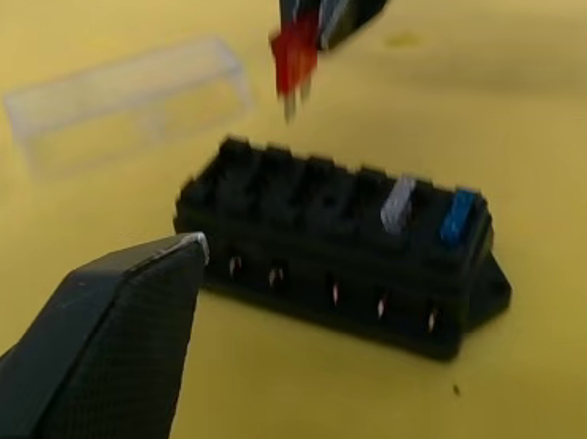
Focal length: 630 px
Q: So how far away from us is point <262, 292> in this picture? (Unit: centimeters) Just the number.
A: 18
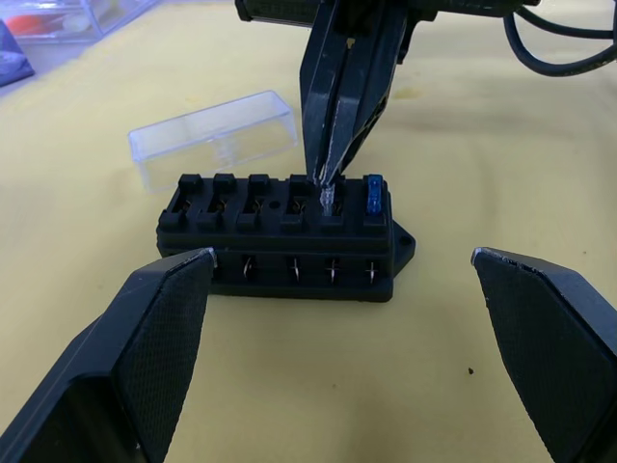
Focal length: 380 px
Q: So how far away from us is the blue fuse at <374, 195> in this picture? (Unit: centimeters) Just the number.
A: 14
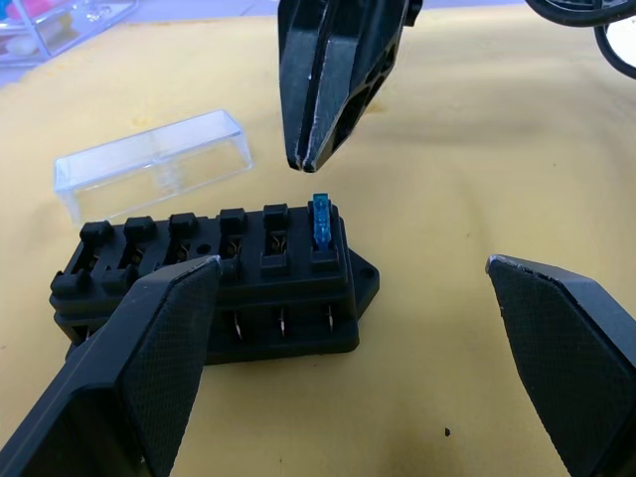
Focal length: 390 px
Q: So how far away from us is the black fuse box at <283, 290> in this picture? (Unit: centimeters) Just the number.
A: 12
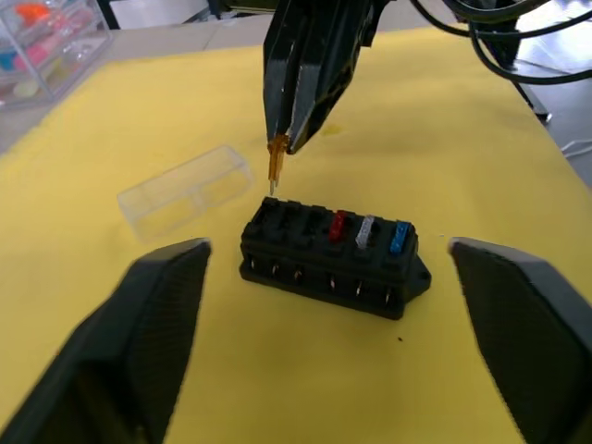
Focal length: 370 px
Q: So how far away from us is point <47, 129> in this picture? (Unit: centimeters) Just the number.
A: 39
